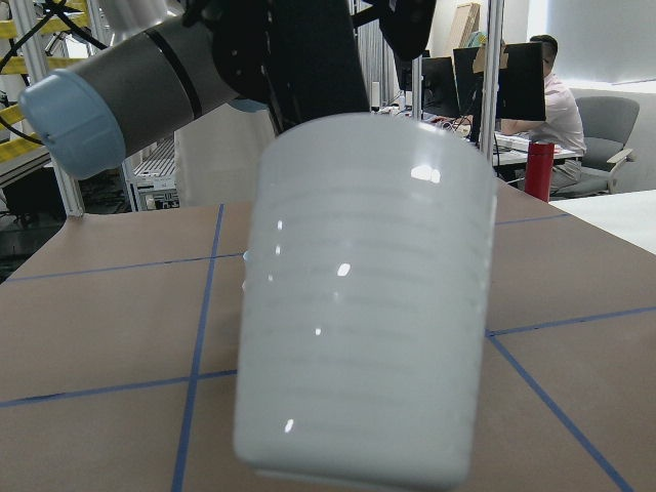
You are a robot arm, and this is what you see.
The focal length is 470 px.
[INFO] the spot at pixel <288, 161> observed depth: 15.2 centimeters
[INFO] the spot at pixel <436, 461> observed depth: 11.9 centimeters
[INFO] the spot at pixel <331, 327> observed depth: 12.7 centimeters
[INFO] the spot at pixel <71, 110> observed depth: 37.5 centimeters
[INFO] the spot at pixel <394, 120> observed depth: 14.5 centimeters
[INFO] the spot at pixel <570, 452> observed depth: 45.5 centimeters
